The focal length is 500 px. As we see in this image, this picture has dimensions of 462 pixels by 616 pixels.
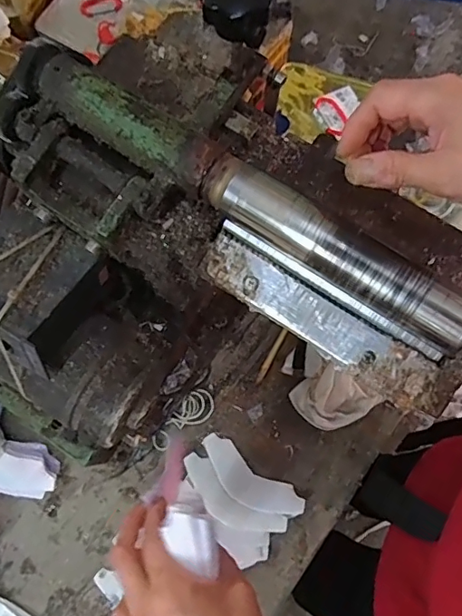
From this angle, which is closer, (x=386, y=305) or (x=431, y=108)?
(x=431, y=108)

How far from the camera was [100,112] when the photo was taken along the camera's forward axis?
32.1 cm

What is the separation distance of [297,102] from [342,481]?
78.8cm

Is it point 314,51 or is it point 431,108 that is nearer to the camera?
point 431,108

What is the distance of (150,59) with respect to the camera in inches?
14.96

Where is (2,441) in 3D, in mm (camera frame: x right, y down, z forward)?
(-230, 134, 500)

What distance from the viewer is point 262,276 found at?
1.115 feet

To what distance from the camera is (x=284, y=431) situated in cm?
51.8

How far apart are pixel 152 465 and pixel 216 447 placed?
67 mm

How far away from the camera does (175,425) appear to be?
51.6 centimetres

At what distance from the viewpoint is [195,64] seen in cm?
38.0

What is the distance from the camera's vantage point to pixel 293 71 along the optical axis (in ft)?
3.43

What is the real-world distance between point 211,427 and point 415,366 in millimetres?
258

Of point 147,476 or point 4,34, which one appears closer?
point 147,476

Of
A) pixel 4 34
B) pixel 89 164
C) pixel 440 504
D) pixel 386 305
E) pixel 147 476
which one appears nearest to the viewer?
pixel 386 305

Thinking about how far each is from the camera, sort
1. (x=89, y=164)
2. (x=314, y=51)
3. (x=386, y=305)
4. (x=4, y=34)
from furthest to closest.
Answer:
(x=314, y=51) > (x=4, y=34) > (x=89, y=164) > (x=386, y=305)

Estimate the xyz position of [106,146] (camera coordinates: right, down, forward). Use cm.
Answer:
(-8.3, -10.8, 33.7)

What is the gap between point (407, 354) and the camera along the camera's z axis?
1.054 ft

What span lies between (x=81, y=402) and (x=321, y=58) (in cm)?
142.9

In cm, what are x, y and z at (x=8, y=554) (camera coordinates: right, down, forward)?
(-22.2, 24.6, 49.4)

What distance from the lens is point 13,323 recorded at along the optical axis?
32.5 centimetres

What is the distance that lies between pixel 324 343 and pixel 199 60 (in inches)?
9.14

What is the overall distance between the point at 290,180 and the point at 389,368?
14.6 centimetres
